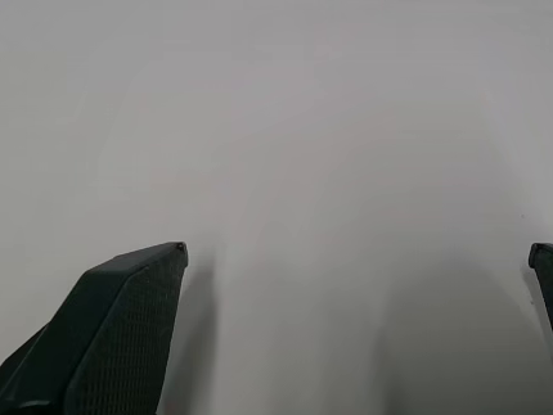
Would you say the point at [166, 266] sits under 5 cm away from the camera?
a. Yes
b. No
b.

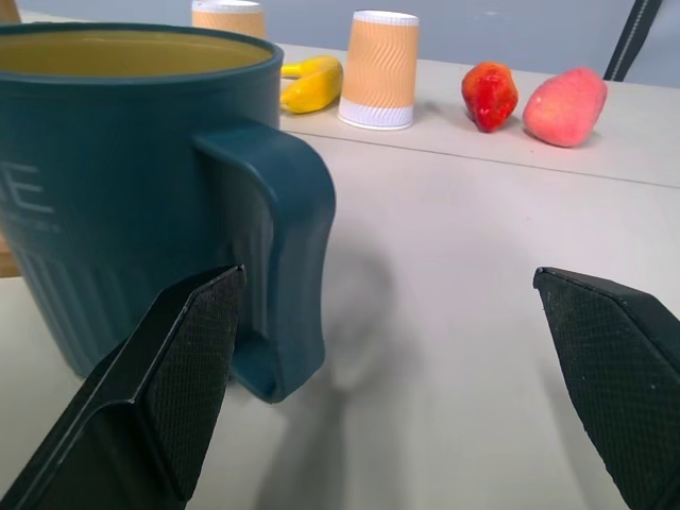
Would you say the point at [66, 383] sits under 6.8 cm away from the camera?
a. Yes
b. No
b.

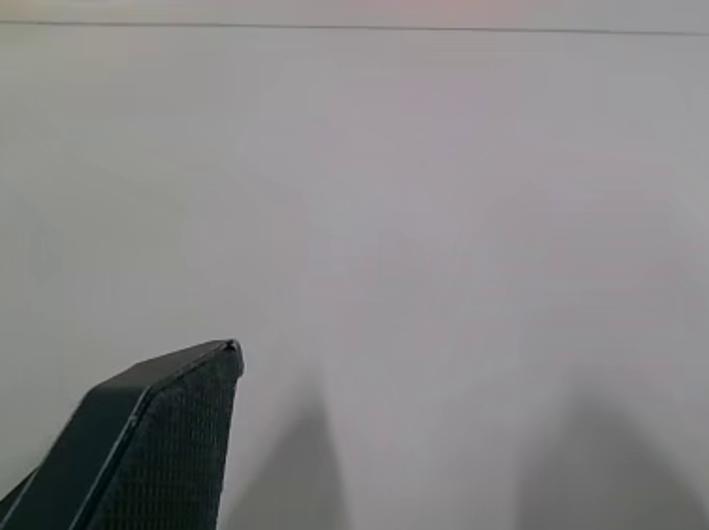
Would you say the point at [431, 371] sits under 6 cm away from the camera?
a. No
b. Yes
a.

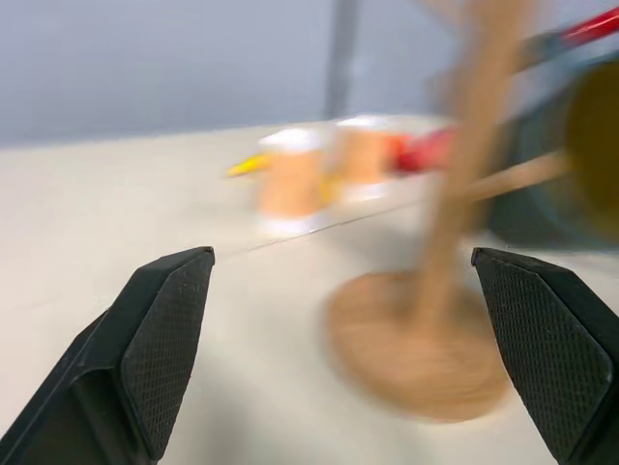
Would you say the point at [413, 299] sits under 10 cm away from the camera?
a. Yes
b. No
b.

